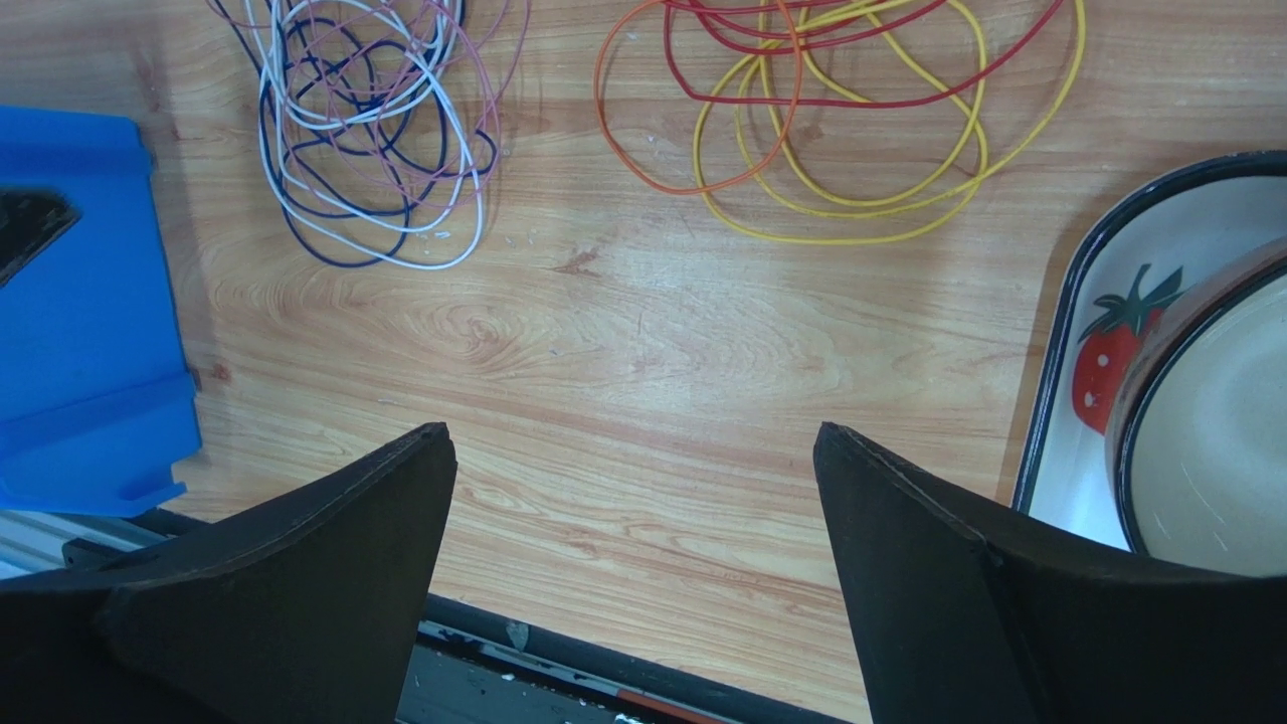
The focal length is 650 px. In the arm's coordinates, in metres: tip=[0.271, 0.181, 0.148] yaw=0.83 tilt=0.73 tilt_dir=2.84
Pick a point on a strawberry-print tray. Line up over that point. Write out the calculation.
Strawberry-print tray: pixel (1204, 214)
Where the gripper would land: (752, 328)
Offset right in the picture ≈ 0.141 m
Offset up in the picture ≈ 0.046 m
Picture right, in the arm's axes = (cos(yaw), sin(yaw)) = (cos(0.83), sin(0.83)) = (0.675, 0.738)
Picture up, in the arm's axes = (-sin(yaw), cos(yaw)) = (-0.738, 0.675)
Move = offset right * picture right + offset up * picture up = 0.141 * (0.675, 0.738) + 0.046 * (-0.738, 0.675) = (0.061, 0.135) m
New position = tip + move = (0.271, 0.181) + (0.061, 0.135) = (0.332, 0.316) m
Length of the move = sqrt(0.061^2 + 0.135^2) = 0.148 m
Lined up before moving (within 0.02 m)? 0.148 >= 0.02, so no
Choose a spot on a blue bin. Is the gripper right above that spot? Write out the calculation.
Blue bin: pixel (96, 380)
Where the gripper would land: (752, 328)
Offset right in the picture ≈ -0.357 m
Offset up in the picture ≈ -0.041 m
Picture right, in the arm's axes = (cos(yaw), sin(yaw)) = (cos(0.83), sin(0.83)) = (0.675, 0.738)
Picture up, in the arm's axes = (-sin(yaw), cos(yaw)) = (-0.738, 0.675)
Move = offset right * picture right + offset up * picture up = -0.357 * (0.675, 0.738) + (-0.041) * (-0.738, 0.675) = (-0.211, -0.291) m
New position = tip + move = (0.271, 0.181) + (-0.211, -0.291) = (0.060, -0.110) m
Length of the move = sqrt((-0.211)^2 + (-0.291)^2) = 0.359 m
Lined up (within 0.02 m)? 0.359 >= 0.02, so no
